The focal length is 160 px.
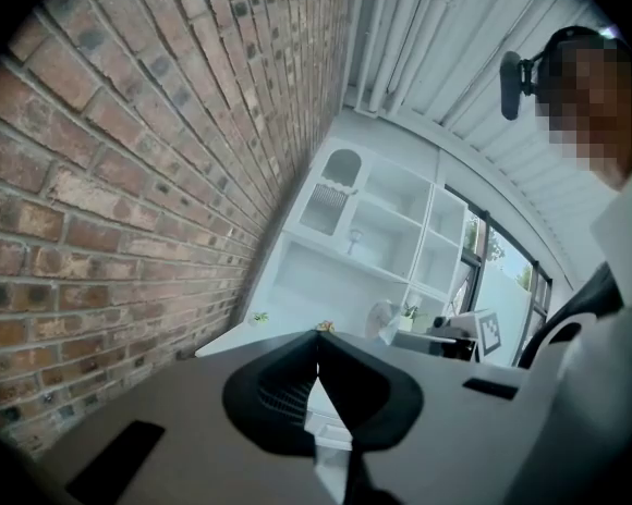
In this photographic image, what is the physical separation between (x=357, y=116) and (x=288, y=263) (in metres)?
1.539

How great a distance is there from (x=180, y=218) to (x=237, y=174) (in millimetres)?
236

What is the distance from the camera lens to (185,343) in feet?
1.654

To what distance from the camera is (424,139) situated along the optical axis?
1296mm

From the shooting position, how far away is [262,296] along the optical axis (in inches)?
33.48

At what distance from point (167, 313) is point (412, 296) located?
1.125 metres

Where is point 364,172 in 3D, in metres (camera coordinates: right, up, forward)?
(0.268, 0.443, 0.837)

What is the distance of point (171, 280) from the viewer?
14.55 inches

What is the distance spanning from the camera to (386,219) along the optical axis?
0.914 meters

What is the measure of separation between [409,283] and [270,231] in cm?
86.2

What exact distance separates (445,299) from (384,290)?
375 millimetres

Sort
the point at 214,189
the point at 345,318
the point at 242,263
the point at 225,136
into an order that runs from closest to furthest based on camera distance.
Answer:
the point at 225,136
the point at 214,189
the point at 242,263
the point at 345,318

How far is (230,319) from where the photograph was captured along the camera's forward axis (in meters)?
0.903

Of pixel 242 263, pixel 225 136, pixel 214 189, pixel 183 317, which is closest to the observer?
pixel 225 136

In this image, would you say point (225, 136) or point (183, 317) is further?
point (183, 317)

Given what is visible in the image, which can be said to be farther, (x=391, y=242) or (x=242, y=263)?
(x=391, y=242)

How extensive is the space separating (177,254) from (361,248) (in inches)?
37.02

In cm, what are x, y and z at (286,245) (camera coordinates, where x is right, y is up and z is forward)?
(-17.8, 4.2, 96.6)

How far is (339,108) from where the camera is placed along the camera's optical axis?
121.7cm

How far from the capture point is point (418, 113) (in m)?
1.197

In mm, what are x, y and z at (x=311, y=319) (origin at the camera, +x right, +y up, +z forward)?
(-31, -431, 1011)

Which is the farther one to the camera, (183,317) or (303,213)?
(303,213)

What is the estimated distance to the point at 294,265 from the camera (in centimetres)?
105.1
